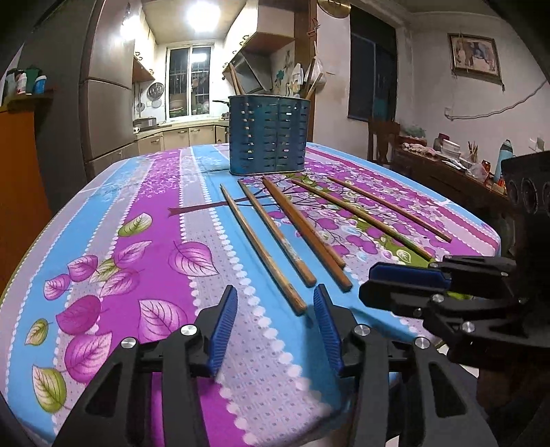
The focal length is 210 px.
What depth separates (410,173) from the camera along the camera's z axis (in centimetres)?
104.5

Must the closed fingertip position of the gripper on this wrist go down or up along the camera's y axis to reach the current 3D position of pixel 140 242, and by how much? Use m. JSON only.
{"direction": "up", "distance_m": 0.027}

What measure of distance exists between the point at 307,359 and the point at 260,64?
2.593 meters

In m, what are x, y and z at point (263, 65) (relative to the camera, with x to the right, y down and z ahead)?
(-0.123, -1.882, 1.810)

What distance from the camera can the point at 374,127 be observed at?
1691 mm

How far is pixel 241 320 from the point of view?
116mm

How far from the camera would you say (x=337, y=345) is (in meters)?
0.072

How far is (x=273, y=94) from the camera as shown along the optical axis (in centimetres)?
195.8

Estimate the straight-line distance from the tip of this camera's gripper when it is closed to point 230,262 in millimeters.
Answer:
47

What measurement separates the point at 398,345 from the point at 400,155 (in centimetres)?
128.6

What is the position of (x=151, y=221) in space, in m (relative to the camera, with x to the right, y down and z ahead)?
(-0.138, -0.015, 0.211)

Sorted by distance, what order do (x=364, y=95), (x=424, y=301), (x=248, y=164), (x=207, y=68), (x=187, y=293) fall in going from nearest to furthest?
1. (x=424, y=301)
2. (x=187, y=293)
3. (x=248, y=164)
4. (x=364, y=95)
5. (x=207, y=68)

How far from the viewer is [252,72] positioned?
1.817m

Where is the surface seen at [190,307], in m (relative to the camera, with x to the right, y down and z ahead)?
(-0.053, 0.046, 0.121)

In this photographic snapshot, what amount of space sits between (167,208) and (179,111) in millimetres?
3583

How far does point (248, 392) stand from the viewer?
79mm

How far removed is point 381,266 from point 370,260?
0.042 meters

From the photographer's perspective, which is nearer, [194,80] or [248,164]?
[248,164]

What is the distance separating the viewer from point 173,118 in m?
2.825

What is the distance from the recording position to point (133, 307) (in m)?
0.113

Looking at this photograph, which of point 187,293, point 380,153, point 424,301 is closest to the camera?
point 424,301

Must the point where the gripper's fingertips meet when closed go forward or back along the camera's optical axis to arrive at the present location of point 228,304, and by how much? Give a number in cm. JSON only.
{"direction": "back", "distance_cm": 2.8}

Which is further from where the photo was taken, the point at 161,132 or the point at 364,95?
the point at 161,132

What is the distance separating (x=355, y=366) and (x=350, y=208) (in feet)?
0.688

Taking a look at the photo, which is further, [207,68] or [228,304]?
[207,68]

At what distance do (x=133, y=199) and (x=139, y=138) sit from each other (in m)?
1.565

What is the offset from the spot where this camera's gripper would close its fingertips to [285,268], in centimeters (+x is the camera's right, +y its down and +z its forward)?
(0.9, -0.9, 2.7)
